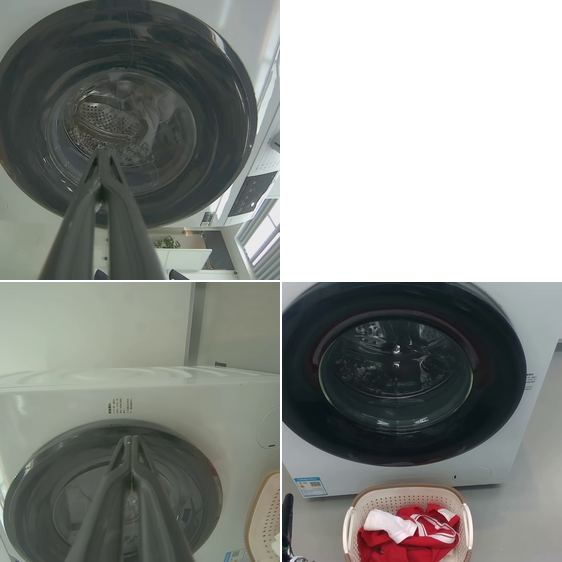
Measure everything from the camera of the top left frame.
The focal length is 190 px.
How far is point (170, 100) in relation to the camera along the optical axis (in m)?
0.350

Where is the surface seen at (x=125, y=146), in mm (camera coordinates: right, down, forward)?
(-32, 14, 431)

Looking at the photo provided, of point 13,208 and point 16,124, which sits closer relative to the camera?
point 16,124

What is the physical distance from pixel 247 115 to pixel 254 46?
107mm

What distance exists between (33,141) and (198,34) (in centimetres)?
32.9

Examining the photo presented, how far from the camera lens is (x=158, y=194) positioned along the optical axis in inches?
18.15

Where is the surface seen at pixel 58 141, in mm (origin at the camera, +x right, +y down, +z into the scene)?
(-170, 2, 381)

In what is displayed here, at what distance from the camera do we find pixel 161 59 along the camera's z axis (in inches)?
11.78

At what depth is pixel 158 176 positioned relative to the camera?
0.451m

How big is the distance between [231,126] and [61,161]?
0.337 meters

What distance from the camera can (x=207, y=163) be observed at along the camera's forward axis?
39.2 centimetres

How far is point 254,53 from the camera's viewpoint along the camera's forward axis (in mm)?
338

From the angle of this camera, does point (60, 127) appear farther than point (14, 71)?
Yes

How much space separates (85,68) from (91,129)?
13.6cm

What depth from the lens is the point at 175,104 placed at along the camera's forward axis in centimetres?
35.3

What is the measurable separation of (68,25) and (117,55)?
81mm

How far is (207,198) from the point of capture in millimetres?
424

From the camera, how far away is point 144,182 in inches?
18.35

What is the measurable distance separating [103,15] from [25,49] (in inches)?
4.88

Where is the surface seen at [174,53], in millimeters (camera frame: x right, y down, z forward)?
(49, -126, 295)

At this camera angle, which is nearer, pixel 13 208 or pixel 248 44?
pixel 248 44
